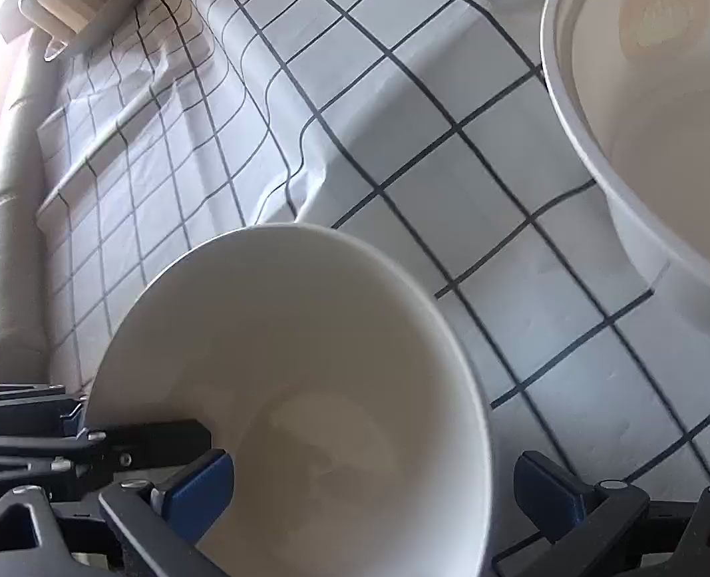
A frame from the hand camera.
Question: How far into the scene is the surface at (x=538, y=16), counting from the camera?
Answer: 7.0 inches

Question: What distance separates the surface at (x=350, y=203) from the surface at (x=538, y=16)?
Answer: 4.6 inches

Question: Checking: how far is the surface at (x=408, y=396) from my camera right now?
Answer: 5.9 inches

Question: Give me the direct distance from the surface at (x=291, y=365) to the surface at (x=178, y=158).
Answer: 8.4 inches

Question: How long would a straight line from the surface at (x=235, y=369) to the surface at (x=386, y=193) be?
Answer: 3.7 inches

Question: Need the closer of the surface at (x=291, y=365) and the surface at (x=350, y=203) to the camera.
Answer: the surface at (x=291, y=365)

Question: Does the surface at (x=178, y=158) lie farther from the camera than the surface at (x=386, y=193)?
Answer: yes

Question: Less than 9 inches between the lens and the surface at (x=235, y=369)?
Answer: yes

